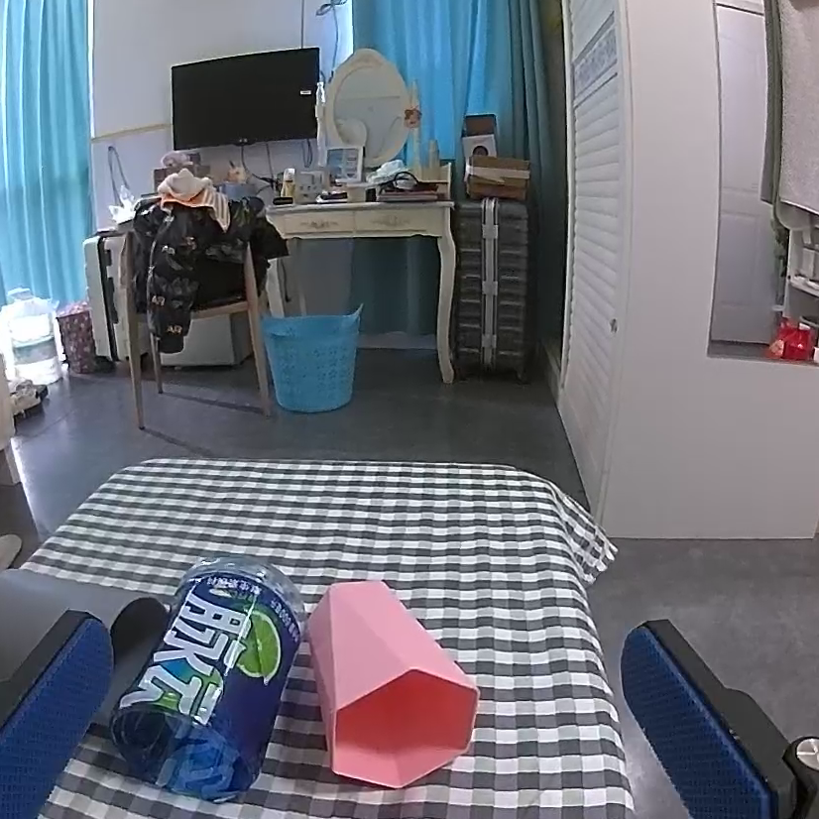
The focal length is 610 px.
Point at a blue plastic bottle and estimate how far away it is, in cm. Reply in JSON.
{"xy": [191, 727], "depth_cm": 21.1}
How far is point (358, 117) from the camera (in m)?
2.394
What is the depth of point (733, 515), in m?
1.248
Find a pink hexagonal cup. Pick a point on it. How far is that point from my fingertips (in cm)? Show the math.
Where the fingertips would meet: pixel (375, 611), depth ~ 12.9 cm
Pink hexagonal cup: pixel (396, 700), depth ~ 25.6 cm
Ahead = object depth - fingertip depth = 25.6 - 12.9 = 12.7 cm
Right of the fingertips ~ 1.0 cm
Down from the fingertips ~ 7.8 cm
Total distance = sqrt(ahead**2 + right**2 + down**2) = sqrt(12.7**2 + 1.0**2 + 7.8**2) = 14.9 cm
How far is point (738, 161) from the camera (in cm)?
99.8
